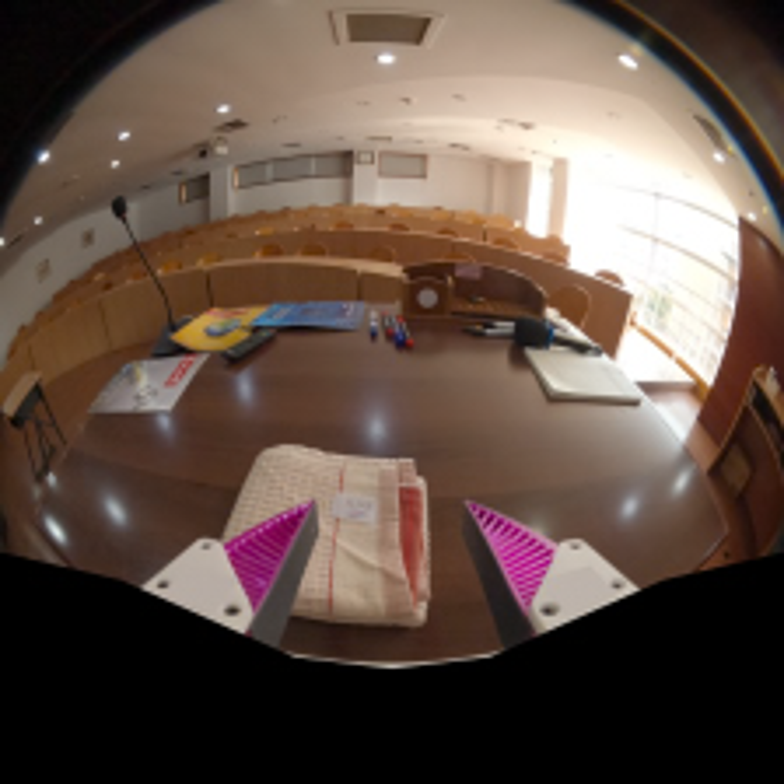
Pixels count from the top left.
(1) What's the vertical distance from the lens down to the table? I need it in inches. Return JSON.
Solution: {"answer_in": 11.4}
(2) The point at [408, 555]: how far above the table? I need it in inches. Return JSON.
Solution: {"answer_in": 1.2}
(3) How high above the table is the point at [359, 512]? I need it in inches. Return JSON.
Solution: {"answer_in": 1.0}
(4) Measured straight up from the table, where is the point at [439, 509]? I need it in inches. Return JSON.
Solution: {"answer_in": 0.0}
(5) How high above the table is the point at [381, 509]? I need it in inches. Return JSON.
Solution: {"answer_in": 1.0}
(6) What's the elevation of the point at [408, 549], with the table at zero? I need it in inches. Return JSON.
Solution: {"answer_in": 1.2}
